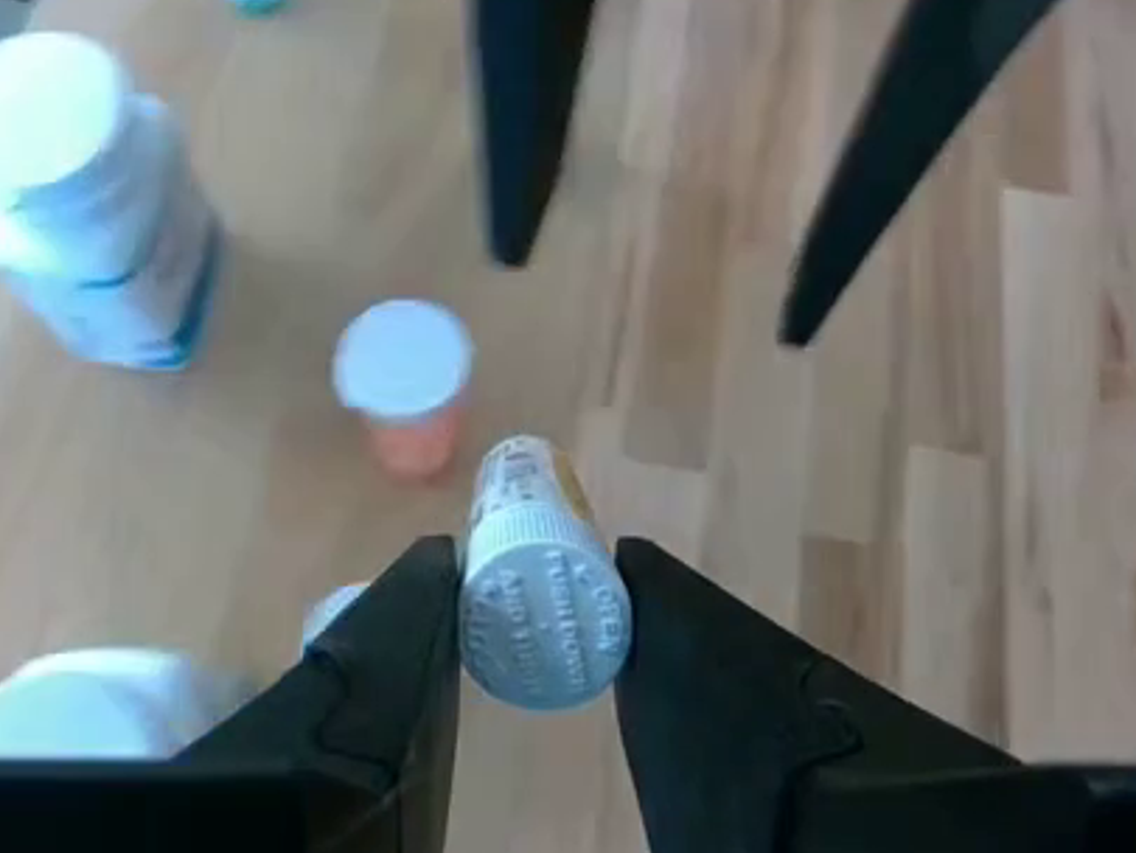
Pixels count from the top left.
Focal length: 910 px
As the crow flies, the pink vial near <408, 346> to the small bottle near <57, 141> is 82 mm.
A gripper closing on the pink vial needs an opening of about 27 mm.
